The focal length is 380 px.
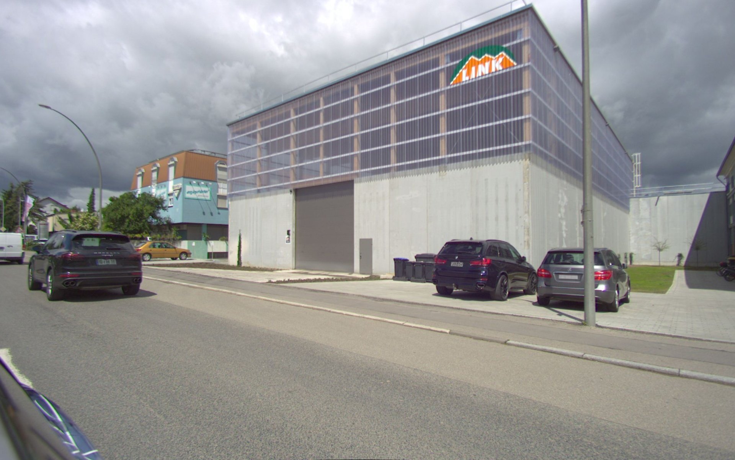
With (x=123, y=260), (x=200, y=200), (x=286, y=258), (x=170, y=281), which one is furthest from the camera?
(x=200, y=200)

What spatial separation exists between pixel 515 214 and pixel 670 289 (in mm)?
6864

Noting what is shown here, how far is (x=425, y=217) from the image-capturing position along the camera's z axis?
21.3 m

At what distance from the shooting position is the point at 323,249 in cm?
2697

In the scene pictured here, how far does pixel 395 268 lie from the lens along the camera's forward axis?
1839cm

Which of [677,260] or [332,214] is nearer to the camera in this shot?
[332,214]

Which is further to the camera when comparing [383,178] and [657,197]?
[657,197]

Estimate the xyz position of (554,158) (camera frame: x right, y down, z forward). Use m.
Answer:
(10.26, -3.65, 20.33)

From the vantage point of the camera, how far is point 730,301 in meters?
11.4

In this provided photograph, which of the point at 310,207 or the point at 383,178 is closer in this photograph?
the point at 383,178

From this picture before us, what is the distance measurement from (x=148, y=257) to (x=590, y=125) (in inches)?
398

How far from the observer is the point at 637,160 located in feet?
162

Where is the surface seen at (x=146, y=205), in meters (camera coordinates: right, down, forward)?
(-22.20, -2.33, 39.37)

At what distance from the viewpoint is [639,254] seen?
4578 cm

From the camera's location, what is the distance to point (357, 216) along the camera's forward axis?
2450 centimetres

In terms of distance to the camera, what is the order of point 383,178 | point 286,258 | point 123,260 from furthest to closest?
point 286,258, point 383,178, point 123,260

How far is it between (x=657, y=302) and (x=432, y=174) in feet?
40.1

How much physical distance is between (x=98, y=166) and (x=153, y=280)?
889 inches

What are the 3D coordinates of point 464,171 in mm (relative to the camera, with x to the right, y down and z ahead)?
(5340, -2900, 19830)

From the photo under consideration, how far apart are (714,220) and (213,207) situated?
55.6 m

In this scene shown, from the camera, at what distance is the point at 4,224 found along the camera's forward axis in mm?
60446

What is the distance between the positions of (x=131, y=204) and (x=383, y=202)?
97.3 ft

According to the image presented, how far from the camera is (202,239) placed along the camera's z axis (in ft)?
142
